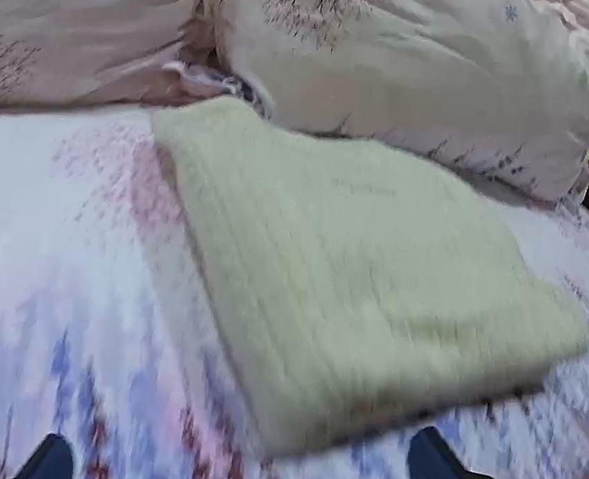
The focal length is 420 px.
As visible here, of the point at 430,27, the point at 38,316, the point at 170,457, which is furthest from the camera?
the point at 430,27

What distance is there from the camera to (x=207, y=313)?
194mm

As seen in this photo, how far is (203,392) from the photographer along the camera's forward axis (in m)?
0.159

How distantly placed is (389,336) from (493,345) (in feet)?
0.207

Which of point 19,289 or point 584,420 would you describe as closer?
point 19,289

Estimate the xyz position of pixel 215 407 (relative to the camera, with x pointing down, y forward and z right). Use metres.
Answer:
(0.065, 0.155, -0.031)

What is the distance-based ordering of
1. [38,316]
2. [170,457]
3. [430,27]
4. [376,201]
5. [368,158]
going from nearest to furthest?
[170,457], [38,316], [376,201], [368,158], [430,27]

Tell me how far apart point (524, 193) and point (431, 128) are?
24.1 cm

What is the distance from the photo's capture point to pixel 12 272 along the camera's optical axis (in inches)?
6.73

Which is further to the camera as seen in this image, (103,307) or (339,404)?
(103,307)

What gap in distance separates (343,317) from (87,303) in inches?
4.48

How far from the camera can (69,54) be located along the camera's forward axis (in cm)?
27.8

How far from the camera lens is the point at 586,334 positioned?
224 millimetres

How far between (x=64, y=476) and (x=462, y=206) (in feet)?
0.987

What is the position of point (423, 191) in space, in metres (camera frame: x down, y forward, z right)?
(-0.035, 0.283, 0.089)

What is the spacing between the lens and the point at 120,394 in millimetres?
146

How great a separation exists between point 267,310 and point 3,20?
297 millimetres

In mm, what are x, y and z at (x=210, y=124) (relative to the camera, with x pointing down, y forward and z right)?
(-70, 246, -48)

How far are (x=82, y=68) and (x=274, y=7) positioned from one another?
0.545ft

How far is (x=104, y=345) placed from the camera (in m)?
0.160

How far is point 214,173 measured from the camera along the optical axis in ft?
0.613

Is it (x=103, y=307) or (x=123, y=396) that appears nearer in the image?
(x=123, y=396)

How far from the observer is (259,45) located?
34.4cm
